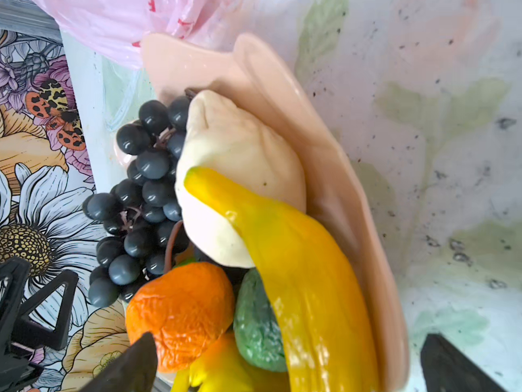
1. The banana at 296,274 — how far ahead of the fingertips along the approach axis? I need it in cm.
Looks like 0.8 cm.
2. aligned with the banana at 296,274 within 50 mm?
Yes.
